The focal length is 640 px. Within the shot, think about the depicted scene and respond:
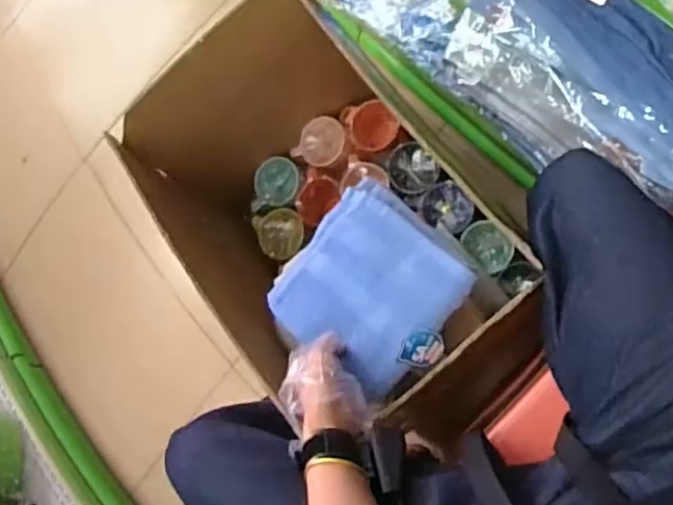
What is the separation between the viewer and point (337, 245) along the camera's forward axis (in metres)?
0.720

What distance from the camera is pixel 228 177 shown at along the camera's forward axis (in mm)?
1138

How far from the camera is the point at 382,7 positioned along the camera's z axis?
2.468 feet

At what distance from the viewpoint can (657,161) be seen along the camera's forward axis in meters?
0.572

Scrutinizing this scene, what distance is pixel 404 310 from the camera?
675mm

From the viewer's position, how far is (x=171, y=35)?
148.6cm

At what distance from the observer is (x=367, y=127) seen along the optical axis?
3.546ft

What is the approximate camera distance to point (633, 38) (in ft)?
1.899

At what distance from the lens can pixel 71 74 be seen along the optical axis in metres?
1.469

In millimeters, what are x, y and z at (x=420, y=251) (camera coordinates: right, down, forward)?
(90, -2, 688)
